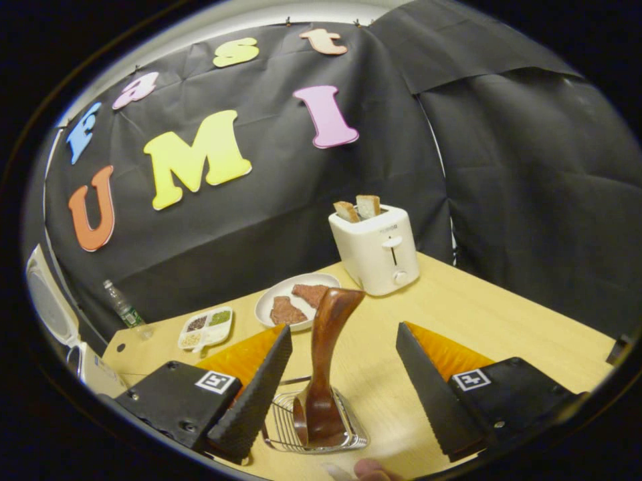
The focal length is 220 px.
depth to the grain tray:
42.3 cm.
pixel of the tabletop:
[513, 321]
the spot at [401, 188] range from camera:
71.8 cm.
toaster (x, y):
[376, 250]
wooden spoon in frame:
True.
